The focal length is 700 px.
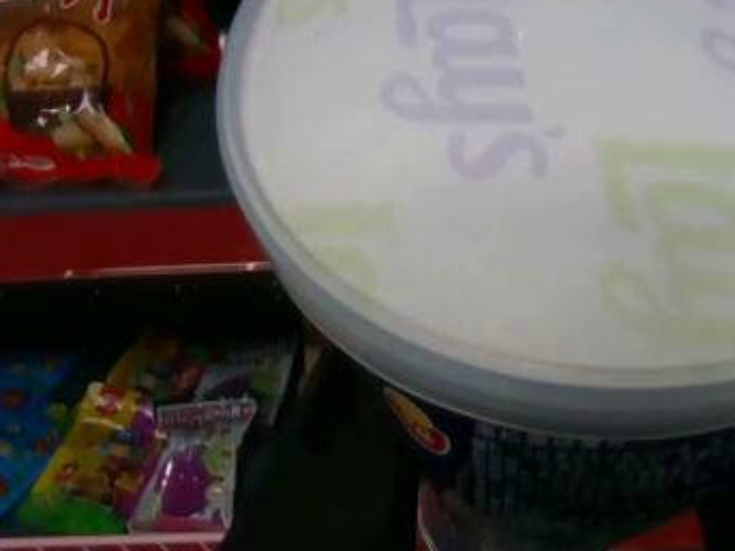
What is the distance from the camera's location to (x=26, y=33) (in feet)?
1.519

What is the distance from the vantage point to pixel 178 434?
778 mm

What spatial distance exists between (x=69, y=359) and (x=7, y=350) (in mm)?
79

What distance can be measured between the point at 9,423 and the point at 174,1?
533 mm

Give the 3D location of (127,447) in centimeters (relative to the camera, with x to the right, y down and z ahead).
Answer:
(-24.4, 17.9, 79.0)

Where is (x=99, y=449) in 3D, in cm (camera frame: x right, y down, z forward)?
(-27.2, 18.1, 79.3)

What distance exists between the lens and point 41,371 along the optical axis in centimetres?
89.1

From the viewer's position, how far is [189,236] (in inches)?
16.73

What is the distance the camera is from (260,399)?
2.663ft

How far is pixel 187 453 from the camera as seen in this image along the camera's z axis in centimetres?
76.1

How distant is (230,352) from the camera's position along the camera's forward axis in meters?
0.865

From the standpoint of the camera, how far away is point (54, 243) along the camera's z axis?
445 mm

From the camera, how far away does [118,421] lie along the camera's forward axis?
2.676ft

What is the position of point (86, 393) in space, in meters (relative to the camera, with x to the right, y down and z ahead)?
(-0.305, 0.131, 0.848)
